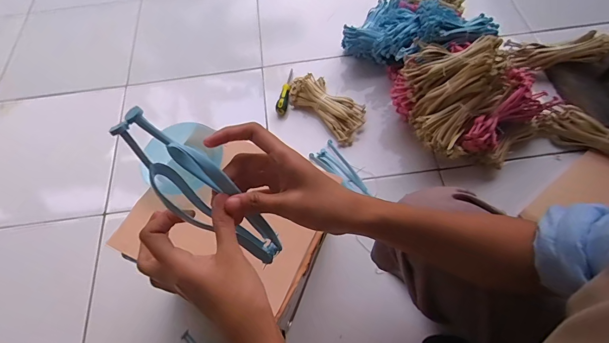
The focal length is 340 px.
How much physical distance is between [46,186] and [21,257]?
338 mm

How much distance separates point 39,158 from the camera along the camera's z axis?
102.6cm

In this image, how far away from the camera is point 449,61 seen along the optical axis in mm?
718

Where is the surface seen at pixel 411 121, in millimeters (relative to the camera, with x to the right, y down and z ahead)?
(243, -113, 772)

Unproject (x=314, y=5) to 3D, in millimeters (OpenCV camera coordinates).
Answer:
(38, -606, 1241)

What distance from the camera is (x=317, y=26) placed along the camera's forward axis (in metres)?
1.31

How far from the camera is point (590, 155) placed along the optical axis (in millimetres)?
748

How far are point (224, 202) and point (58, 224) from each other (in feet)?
2.46

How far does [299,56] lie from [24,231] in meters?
1.10

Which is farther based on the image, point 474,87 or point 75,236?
point 75,236

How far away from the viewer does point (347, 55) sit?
3.099 ft

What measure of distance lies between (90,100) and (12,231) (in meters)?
0.44

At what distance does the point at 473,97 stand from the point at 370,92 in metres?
0.34

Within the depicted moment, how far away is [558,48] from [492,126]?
32.5 centimetres

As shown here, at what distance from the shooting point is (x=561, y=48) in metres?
0.82

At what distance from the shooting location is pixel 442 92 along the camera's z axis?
2.324ft

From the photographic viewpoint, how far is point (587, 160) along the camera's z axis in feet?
2.46

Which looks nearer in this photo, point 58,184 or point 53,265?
point 53,265

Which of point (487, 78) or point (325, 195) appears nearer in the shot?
point (325, 195)

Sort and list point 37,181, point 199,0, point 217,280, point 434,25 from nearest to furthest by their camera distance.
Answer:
point 217,280 → point 434,25 → point 37,181 → point 199,0

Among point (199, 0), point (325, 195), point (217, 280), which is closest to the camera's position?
point (217, 280)

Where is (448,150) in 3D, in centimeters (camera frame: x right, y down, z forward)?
(29.7, -4.3, 70.1)

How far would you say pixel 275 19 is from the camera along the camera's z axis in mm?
1309
